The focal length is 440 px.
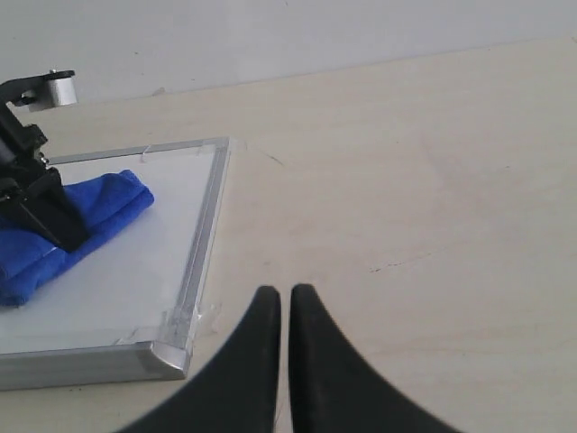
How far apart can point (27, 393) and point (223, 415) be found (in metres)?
0.317

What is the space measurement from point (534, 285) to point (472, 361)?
7.8 centimetres

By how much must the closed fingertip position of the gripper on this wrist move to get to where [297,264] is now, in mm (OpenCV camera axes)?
(9, 22, 238)

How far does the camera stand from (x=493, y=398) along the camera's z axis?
25.6cm

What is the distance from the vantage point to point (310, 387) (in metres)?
0.071

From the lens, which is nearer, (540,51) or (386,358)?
(386,358)

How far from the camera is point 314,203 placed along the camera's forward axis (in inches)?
16.36

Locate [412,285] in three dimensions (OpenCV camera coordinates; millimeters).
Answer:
(91, 64, 325)

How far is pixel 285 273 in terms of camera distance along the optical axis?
1.156 ft

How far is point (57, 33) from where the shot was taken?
62.5 cm

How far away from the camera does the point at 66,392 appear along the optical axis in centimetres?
30.4

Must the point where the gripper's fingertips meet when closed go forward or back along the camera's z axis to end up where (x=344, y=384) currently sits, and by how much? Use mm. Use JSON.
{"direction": "back", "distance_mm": 48}

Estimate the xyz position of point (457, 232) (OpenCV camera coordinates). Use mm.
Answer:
(137, 28, 360)

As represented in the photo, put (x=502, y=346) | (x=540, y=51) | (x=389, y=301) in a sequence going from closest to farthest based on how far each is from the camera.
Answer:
1. (x=502, y=346)
2. (x=389, y=301)
3. (x=540, y=51)

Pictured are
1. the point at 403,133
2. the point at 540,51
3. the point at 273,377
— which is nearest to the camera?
the point at 273,377

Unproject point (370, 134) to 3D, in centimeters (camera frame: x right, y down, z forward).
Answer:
(9.3, -7.0, 49.5)

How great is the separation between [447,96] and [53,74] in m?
0.420

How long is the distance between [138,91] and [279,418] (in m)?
0.549

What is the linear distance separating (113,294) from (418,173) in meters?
0.293

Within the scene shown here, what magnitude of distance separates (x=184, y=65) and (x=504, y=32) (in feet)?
1.482

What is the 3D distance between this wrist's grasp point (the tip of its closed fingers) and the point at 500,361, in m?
0.211

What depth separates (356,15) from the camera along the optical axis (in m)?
0.607

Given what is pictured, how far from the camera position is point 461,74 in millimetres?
577

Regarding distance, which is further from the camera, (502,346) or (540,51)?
(540,51)

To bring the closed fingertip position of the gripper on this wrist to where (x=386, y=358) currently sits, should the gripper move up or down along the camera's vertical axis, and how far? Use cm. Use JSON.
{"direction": "down", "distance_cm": 7.0}

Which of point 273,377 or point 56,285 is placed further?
point 56,285

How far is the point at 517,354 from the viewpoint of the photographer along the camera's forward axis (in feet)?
0.897
